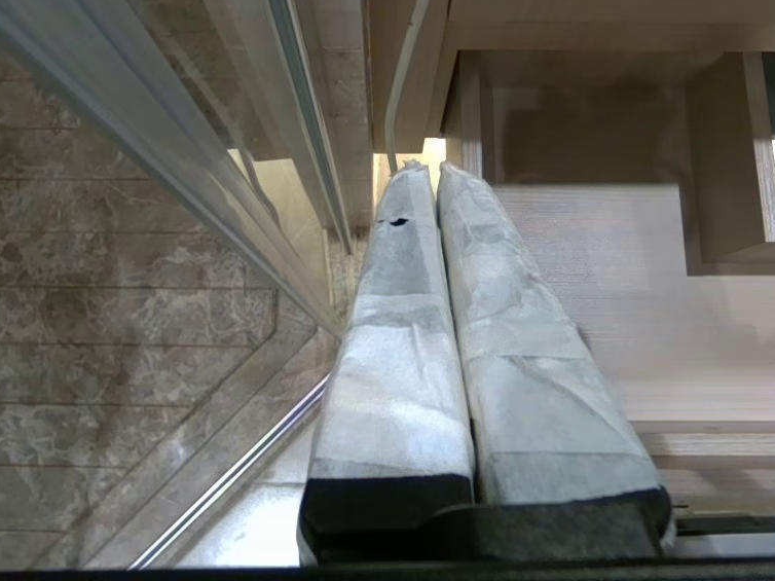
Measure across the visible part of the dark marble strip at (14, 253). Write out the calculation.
True span ≈ 6.5 cm
Edges: (14, 285), (15, 233)
Span in pixels = sqrt((15 - 14)^2 + (285 - 233)^2) = 52 px
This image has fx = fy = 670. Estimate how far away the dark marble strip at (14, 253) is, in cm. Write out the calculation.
Depth = focal length * true span / span in pixels = 670 * 6.5 / 52 = 83.8 cm
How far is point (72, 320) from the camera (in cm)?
81.4
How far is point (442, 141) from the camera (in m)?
0.63
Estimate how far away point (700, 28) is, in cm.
47.7
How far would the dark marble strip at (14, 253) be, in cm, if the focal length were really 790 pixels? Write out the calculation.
Depth = focal length * true span / span in pixels = 790 * 6.5 / 52 = 98.8 cm
